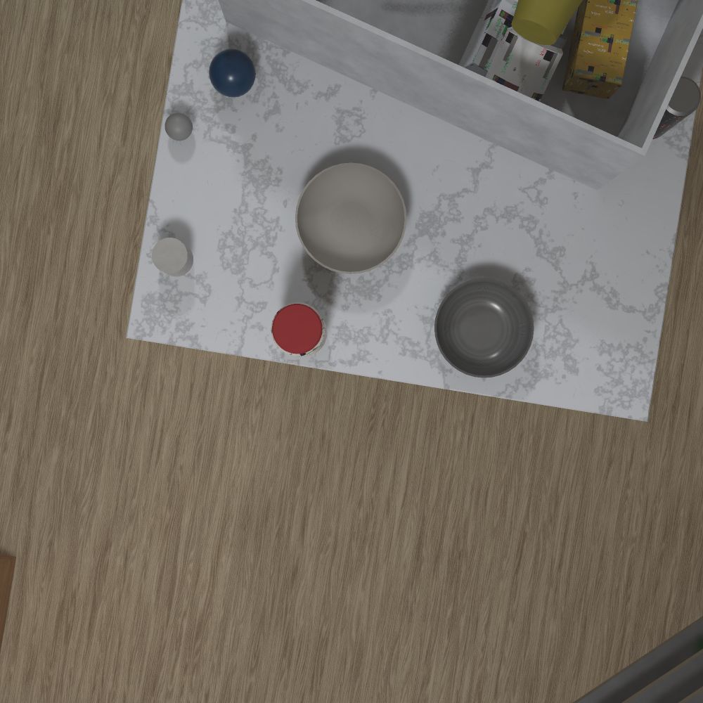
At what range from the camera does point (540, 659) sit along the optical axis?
225.2cm

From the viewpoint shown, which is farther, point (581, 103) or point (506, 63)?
point (581, 103)

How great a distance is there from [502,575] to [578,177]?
48.08 inches

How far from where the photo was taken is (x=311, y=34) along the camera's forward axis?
1245 mm

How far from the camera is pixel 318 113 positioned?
4.451 ft

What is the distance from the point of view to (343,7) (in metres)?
1.357

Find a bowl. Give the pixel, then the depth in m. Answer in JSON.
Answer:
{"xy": [351, 218], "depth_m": 1.350}

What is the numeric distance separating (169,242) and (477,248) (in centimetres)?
44.5

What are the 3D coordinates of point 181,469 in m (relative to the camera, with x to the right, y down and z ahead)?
(-0.416, 0.289, 2.261)

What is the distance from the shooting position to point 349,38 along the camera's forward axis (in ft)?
3.918

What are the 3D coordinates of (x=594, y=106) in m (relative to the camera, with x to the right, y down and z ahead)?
(0.356, -0.360, 1.354)

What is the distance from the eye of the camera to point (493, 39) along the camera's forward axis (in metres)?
1.267

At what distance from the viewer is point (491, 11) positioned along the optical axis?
128.6cm

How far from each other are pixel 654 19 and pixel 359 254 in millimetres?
556

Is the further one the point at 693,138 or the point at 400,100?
the point at 693,138

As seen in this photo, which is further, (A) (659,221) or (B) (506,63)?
(A) (659,221)

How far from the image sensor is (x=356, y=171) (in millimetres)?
1324

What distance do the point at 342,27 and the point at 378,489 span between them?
4.357ft
